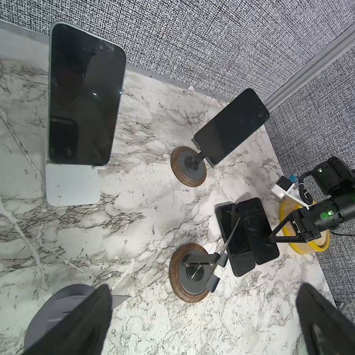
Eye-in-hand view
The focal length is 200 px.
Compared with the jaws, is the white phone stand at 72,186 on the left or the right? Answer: left
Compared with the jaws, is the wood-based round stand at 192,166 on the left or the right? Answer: left
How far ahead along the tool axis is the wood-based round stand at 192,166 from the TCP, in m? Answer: ~0.341m
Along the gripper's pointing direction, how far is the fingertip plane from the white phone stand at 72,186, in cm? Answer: ~18.9cm
